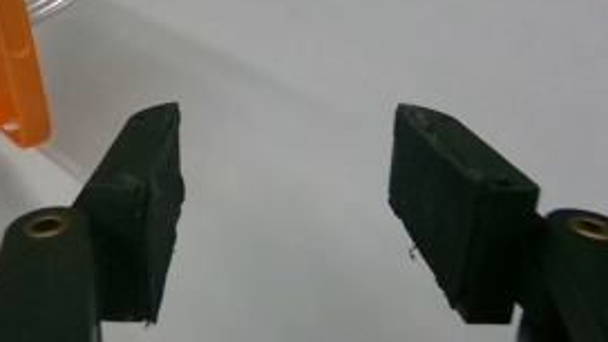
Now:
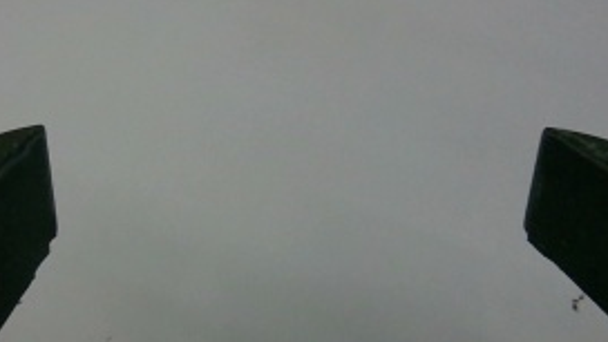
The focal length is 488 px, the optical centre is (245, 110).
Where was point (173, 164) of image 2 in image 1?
[359, 304]
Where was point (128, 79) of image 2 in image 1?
[306, 181]
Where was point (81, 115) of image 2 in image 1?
[260, 220]
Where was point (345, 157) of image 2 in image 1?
hidden
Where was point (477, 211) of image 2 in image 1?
out of view
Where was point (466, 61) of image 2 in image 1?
out of view
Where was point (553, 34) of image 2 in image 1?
out of view
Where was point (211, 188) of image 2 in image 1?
out of view
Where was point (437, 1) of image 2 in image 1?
out of view
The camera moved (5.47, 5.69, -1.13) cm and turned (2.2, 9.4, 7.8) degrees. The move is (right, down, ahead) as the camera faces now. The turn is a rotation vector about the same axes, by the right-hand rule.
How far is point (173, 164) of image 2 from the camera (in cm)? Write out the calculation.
Match in image 1: (359, 304)
Lens distortion: small
Corrected for the turn = (359, 304) rotated by (-2.2, -9.4, -7.8) degrees = (304, 308)
Parallax in y = 308 - 164 = 144 px
Pixels from centre = 308 - 110 = 198 px
Depth = (focal length · move down - pixels from centre · move ahead) / parallax = (488 · 5.69 - 198 · (-1.13)) / 144 = (2776.72 - (-223.74)) / 144 = 3000.46 / 144 = 20.8 cm
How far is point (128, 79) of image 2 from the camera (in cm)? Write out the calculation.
Match in image 1: (306, 181)
Lens distortion: small
Corrected for the turn = (306, 181) rotated by (-2.2, -9.4, -7.8) degrees = (236, 196)
Parallax in y = 196 - 79 = 117 px
Pixels from centre = 196 - 110 = 86 px
Depth = (focal length · move down - pixels from centre · move ahead) / parallax = (488 · 5.69 - 86 · (-1.13)) / 117 = (2776.72 - (-97.18)) / 117 = 2873.9 / 117 = 24.6 cm
